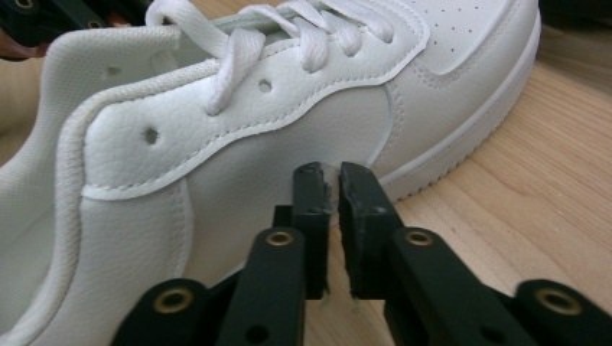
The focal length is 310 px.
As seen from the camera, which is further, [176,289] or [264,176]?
[264,176]

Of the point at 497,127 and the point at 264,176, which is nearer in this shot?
the point at 264,176

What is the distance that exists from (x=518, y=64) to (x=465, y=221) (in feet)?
0.232

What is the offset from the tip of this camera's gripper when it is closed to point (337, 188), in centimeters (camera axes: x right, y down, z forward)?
(0.1, -0.2, -1.4)

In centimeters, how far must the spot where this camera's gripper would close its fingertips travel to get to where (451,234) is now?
6.1

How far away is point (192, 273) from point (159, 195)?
2.3 centimetres

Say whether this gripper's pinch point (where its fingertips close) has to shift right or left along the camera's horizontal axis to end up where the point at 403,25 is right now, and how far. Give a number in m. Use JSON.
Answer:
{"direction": "right", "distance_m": 0.021}

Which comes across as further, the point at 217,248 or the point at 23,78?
the point at 23,78

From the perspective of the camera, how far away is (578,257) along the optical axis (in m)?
0.119

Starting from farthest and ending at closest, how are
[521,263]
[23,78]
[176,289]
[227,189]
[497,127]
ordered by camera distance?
[23,78]
[497,127]
[521,263]
[227,189]
[176,289]

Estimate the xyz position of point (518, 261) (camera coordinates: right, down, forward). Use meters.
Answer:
(0.084, 0.035, 0.123)

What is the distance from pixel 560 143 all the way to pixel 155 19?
0.174 meters

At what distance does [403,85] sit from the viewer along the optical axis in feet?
0.322

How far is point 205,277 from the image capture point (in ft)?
0.296

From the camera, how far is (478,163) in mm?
147

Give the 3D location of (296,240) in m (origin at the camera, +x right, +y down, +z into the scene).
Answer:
(-0.002, 0.014, 0.067)

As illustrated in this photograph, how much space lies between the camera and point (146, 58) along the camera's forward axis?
104mm

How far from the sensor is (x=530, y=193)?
0.441 feet

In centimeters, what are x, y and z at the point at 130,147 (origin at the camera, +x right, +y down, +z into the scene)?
(-4.6, -0.7, 8.3)

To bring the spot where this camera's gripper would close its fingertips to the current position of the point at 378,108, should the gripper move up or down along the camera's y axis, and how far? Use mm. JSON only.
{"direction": "up", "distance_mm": 28}

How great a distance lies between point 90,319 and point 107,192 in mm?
37

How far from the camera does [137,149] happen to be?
0.083 metres

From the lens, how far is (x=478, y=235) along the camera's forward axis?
13.1cm

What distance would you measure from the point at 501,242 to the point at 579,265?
0.026 m

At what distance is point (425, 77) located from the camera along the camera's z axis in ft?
0.363

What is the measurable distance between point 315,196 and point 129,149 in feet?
0.166

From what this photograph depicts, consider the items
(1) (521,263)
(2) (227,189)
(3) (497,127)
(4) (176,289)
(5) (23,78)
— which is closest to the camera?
(4) (176,289)
